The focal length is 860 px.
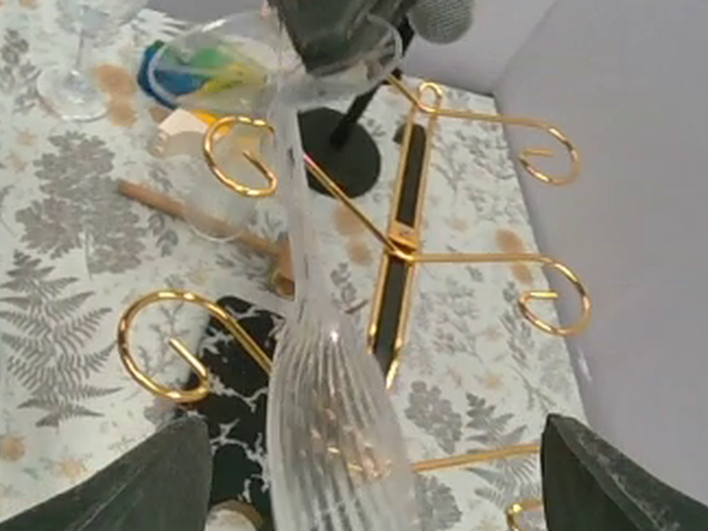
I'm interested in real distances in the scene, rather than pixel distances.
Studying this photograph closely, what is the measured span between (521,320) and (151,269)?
389 mm

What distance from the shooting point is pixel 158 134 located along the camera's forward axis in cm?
83.8

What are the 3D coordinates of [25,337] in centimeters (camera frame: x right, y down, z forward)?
(-25.2, 5.6, 66.4)

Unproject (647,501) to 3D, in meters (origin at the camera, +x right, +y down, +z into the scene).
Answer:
(0.035, 0.028, 0.100)

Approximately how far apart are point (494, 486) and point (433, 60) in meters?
0.557

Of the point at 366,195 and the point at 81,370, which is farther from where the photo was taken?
the point at 366,195

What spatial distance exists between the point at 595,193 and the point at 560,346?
0.171 metres

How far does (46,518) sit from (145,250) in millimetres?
678

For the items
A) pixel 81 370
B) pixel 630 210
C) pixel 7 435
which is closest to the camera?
pixel 7 435

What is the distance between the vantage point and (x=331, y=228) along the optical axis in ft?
2.840

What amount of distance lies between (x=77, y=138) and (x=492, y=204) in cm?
46.0

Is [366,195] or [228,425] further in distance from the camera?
[366,195]

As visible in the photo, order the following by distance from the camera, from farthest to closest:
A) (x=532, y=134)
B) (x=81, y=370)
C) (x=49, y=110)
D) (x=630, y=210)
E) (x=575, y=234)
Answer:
(x=532, y=134)
(x=575, y=234)
(x=630, y=210)
(x=49, y=110)
(x=81, y=370)

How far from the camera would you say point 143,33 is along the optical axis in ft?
2.987

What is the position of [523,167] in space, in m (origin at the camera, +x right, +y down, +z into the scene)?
(0.205, -0.118, 1.041)

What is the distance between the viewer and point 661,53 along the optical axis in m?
0.870

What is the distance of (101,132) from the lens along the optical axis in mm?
811

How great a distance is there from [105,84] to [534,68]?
50.9 centimetres

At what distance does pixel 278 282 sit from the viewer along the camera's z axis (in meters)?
0.784

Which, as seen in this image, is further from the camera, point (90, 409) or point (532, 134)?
point (532, 134)

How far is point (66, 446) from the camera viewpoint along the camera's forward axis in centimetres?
62.9

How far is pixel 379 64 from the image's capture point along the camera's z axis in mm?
228

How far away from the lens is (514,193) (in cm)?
102.5
